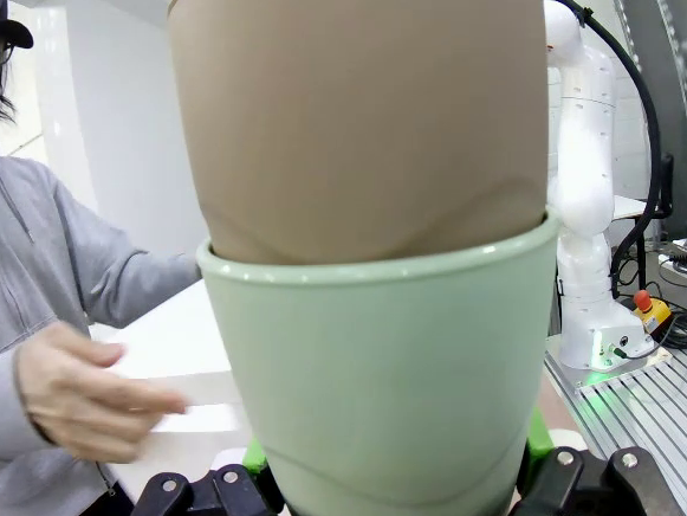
- The mint green cup located at column 380, row 382 and the spot at column 161, row 52: distance? Measure in meters. No need to be exact.
- 3.2m.
